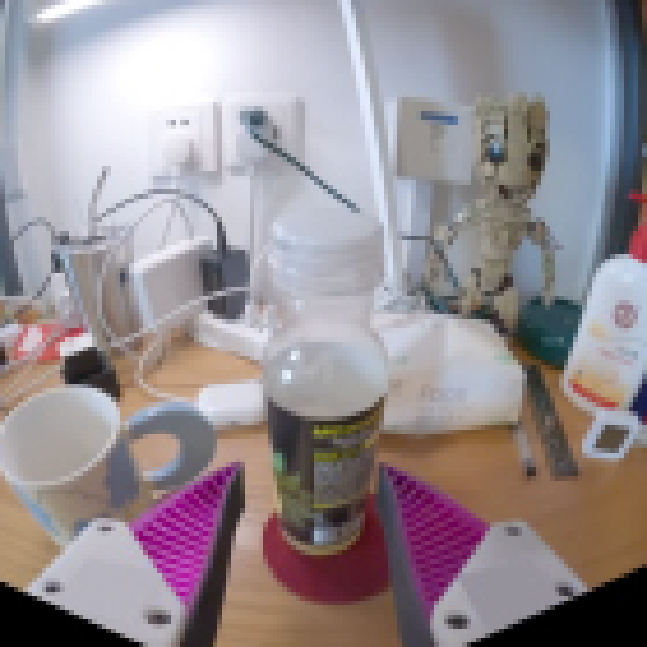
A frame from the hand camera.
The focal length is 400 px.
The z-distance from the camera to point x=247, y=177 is 0.433 m.
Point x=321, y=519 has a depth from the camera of 0.173 m.
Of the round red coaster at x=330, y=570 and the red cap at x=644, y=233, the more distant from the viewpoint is the red cap.
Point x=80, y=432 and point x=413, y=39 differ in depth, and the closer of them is point x=80, y=432.
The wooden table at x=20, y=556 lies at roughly 0.172 m from the camera.
